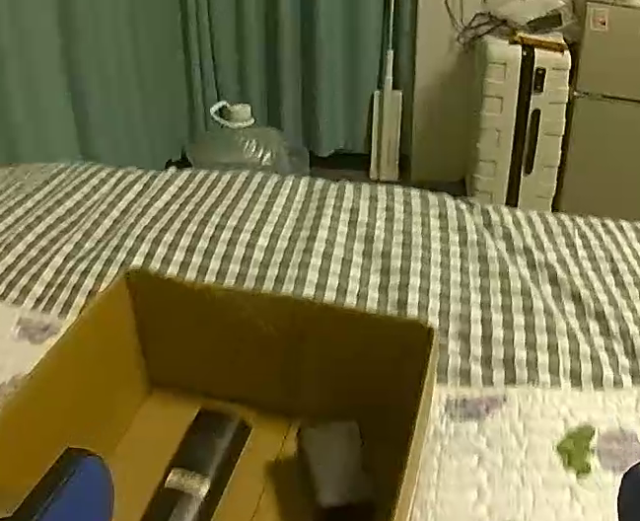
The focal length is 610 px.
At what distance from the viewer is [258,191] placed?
0.66m

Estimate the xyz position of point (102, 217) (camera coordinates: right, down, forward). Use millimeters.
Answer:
(-236, -47, 628)

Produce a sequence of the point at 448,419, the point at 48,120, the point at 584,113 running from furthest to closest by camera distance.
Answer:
the point at 584,113
the point at 48,120
the point at 448,419

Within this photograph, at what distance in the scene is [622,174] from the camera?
5.885 ft

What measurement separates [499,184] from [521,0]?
59.1 centimetres

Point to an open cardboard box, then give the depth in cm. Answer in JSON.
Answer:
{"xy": [54, 398], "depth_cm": 34.1}

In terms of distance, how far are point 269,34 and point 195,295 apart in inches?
81.94

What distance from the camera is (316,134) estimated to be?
94.57 inches

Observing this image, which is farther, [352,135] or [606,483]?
[352,135]

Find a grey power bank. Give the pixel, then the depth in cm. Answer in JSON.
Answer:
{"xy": [335, 474], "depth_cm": 35.3}

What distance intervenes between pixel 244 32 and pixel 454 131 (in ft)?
3.00

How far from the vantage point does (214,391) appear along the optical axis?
1.453ft

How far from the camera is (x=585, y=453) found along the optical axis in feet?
1.25

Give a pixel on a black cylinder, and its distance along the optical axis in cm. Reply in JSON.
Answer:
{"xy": [199, 474], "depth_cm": 37.4}

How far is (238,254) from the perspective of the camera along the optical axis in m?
0.56

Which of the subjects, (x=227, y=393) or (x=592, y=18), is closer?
(x=227, y=393)

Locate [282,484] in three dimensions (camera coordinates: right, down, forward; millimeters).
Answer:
(-27, 149, 386)

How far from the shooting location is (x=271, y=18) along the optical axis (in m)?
2.24

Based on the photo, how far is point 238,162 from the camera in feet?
5.70

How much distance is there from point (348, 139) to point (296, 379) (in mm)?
2084
